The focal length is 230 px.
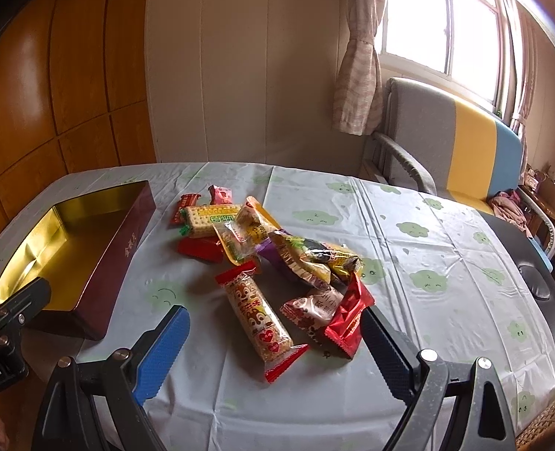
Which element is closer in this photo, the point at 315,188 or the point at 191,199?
the point at 191,199

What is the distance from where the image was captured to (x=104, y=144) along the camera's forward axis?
0.90m

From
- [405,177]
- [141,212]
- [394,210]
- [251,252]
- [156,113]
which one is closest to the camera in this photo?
[251,252]

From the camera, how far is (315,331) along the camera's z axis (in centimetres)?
19.0

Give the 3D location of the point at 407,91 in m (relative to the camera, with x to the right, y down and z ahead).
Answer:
(0.620, -0.655, 0.824)

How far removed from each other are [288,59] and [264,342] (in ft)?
4.34

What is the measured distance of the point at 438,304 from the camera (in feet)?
0.73

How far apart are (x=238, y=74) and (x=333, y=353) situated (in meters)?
1.37

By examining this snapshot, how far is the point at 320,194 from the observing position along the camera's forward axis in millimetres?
417

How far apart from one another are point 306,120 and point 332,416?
1.33m

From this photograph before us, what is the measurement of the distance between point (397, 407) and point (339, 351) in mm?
82

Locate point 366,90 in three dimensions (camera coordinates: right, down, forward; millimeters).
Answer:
(423, -654, 889)

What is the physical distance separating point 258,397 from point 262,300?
8.9cm

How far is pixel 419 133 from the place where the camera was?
2.951 feet

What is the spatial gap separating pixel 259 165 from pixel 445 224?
0.43 m

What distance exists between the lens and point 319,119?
1200 mm

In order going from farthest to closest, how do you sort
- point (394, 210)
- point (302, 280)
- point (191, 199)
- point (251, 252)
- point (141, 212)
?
1. point (394, 210)
2. point (191, 199)
3. point (141, 212)
4. point (251, 252)
5. point (302, 280)

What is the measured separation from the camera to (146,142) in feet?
4.20

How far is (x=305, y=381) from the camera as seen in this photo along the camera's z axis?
15.8 centimetres

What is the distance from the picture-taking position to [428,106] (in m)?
0.83

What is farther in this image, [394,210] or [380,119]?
[380,119]

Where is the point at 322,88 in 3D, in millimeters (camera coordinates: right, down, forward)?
(249, -770, 1090)

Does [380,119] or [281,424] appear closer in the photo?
[281,424]
